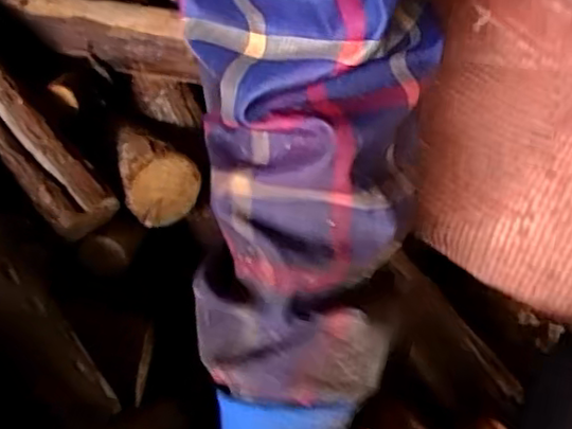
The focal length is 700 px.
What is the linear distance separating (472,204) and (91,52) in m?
0.671

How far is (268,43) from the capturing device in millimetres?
303

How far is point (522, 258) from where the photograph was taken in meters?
0.480

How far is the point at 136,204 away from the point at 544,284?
51.3 cm

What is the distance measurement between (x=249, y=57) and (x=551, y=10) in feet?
0.872

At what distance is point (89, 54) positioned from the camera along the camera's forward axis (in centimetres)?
97.1

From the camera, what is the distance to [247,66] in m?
0.299

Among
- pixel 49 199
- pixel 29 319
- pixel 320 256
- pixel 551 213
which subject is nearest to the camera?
pixel 320 256

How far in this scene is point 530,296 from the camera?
49.9cm

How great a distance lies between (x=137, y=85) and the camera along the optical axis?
3.304 feet

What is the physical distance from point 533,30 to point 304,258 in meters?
0.266

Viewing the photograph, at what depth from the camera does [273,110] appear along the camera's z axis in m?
0.301

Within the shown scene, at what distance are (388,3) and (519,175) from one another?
0.238m

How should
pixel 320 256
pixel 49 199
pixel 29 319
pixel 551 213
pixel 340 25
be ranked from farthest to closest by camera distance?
pixel 49 199
pixel 29 319
pixel 551 213
pixel 320 256
pixel 340 25

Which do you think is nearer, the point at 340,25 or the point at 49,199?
the point at 340,25

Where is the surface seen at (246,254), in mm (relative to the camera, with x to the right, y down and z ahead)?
(-20, 19, 343)

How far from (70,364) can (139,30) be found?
0.497 meters

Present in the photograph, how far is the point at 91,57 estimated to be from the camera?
38.23 inches

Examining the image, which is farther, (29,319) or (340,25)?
(29,319)

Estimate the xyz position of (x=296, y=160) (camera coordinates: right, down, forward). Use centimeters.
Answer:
(0.4, -2.5, 30.6)

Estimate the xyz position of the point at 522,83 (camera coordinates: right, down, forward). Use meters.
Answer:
(0.172, -0.097, 0.502)

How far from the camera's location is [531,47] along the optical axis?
468mm
